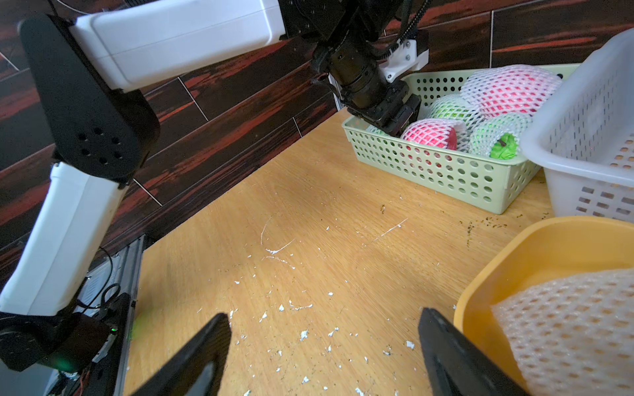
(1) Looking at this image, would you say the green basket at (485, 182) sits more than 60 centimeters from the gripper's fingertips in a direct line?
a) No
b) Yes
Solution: a) No
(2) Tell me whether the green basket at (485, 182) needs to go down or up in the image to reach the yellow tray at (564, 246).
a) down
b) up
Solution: a) down
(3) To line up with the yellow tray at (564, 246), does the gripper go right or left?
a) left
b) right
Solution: b) right
